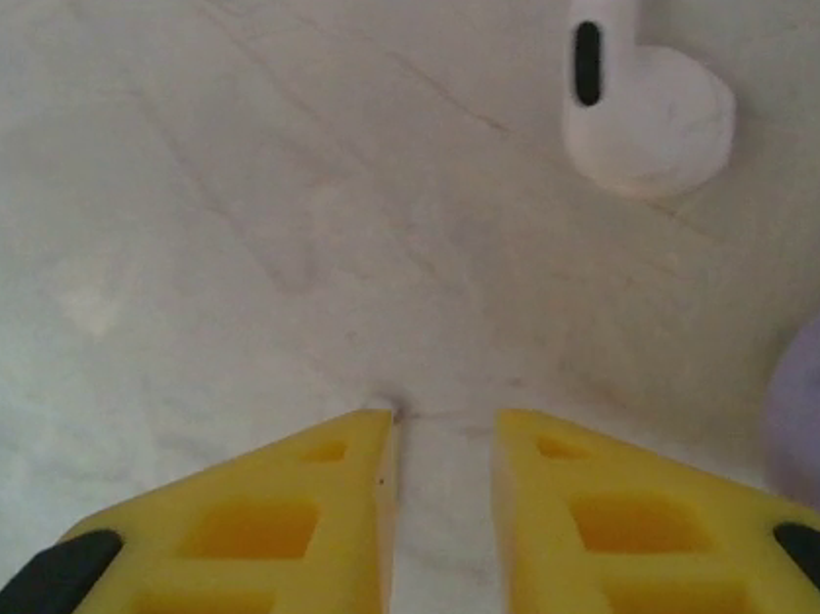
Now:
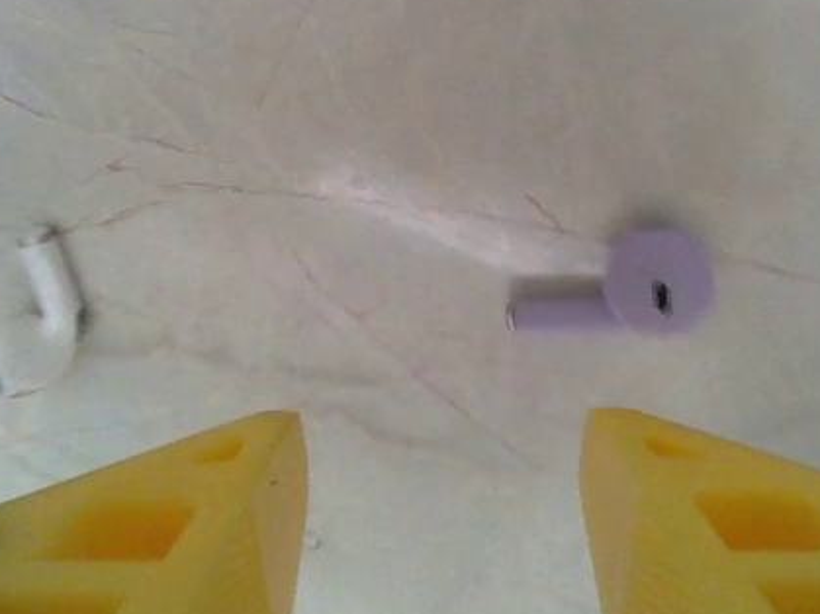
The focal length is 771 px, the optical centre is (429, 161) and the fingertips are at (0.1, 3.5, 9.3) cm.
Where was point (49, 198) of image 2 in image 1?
[412, 376]
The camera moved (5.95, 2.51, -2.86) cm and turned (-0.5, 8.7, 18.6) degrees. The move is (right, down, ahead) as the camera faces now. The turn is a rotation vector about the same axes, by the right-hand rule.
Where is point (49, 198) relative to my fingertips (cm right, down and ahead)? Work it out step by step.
Same point in image 1: (412, 376)
Lens distortion: small
Corrected for the turn = (412, 376) rotated by (0.5, -8.7, -18.6) degrees = (365, 384)
Disparity in x = 365 - 49 = 316 px
Pixels from centre = 365 - 429 = -64 px
Depth = (focal length * move right - pixels from centre * move ahead) / disparity = (771 * 5.95 - (-64) * (-2.86)) / 316 = (4587.45 - 183.04) / 316 = 4404.41 / 316 = 13.9 cm
Right of the camera = (x - centre x) * depth / focal length = (49 - 429) * 13.9 / 771 = -6.9 cm
Down from the camera = (y - centre y) * depth / focal length = (198 - 161) * 13.9 / 771 = 0.7 cm
From the fingertips = (right, down, depth) - fingertips = (-6.9, 0.7, 13.9) - (0.1, 3.5, 9.3) = (-7.0, -2.8, 4.6) cm
Between the fingers? no
